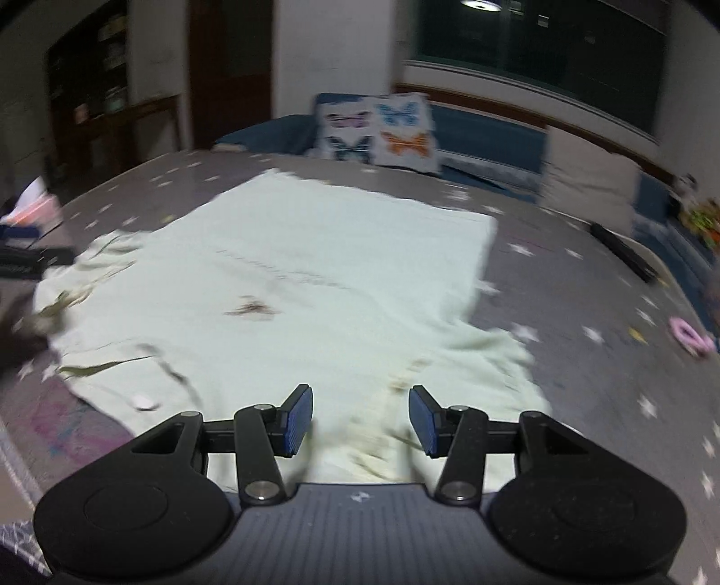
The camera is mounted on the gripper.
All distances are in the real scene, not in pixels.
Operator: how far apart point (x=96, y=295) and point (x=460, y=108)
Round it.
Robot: Around 223 cm.
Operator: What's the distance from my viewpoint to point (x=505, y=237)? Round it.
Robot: Around 41 cm.
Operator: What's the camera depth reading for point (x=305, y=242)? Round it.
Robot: Around 36 cm.
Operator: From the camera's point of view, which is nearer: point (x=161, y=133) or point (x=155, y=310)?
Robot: Point (x=155, y=310).
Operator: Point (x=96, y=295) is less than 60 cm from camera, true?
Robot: Yes.
